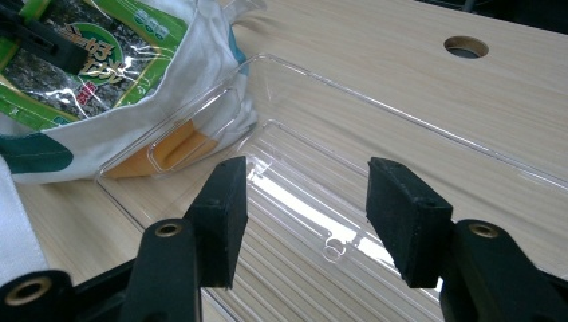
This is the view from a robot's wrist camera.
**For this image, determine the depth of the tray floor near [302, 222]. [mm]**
230 millimetres.

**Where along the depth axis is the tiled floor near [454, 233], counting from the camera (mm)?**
I don't see the tiled floor anywhere in the frame.

